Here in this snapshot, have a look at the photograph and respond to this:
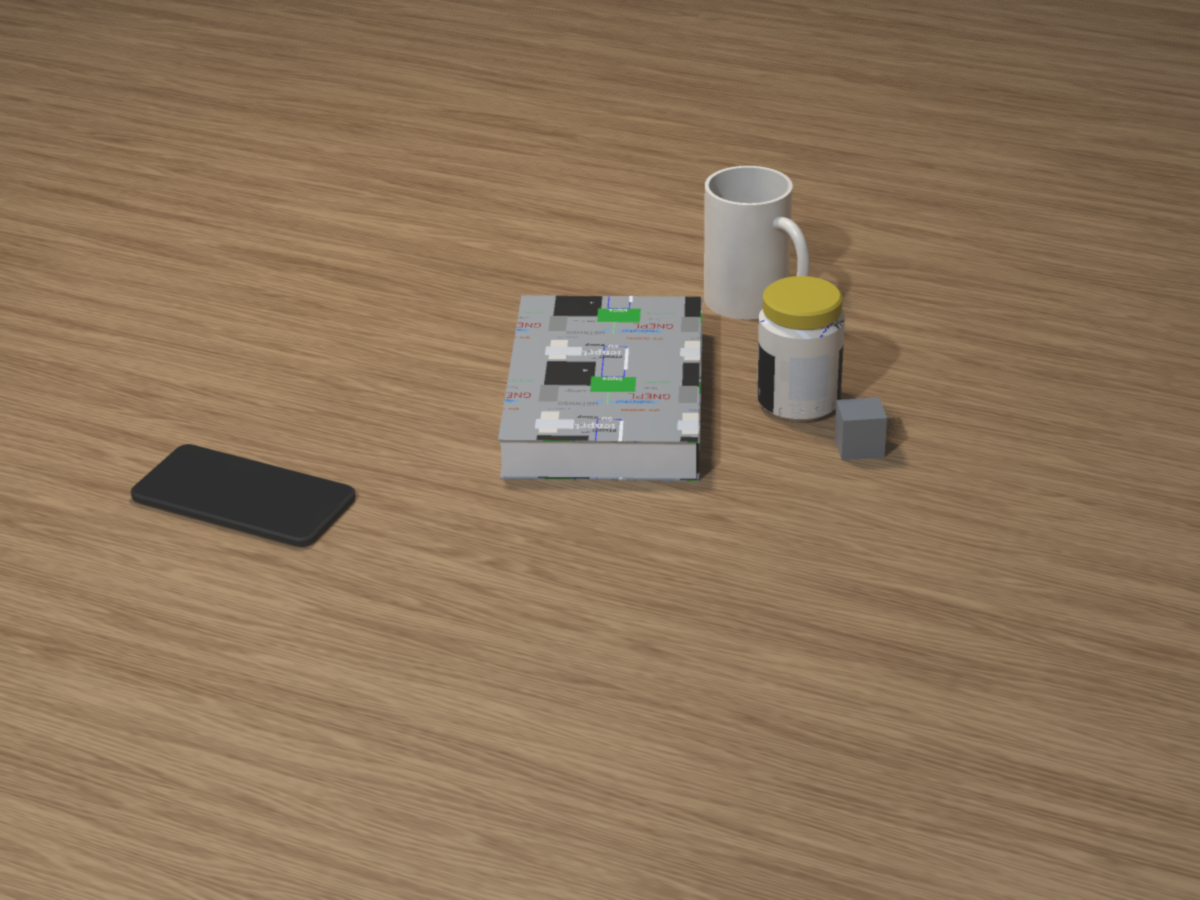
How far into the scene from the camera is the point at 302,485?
1.553 m

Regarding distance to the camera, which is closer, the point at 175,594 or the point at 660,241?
the point at 175,594

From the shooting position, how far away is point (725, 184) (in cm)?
175.9

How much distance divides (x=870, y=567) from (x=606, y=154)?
0.681 metres

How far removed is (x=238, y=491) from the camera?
5.080 ft

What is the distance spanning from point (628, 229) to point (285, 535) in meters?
0.527

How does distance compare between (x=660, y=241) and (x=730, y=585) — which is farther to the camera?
(x=660, y=241)

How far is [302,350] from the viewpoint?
5.674 feet

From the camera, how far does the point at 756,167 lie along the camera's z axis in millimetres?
1756

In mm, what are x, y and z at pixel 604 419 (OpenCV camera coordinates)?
(3, -22, 1571)

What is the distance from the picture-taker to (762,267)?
1732 mm

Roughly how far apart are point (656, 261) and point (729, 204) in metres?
0.153

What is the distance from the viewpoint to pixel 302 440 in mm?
1618

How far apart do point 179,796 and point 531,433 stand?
0.401 meters

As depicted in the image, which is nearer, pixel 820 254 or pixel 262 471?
pixel 262 471

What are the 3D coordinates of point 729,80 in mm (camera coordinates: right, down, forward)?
(130, -372, 2158)

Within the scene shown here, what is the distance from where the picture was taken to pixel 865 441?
1574mm
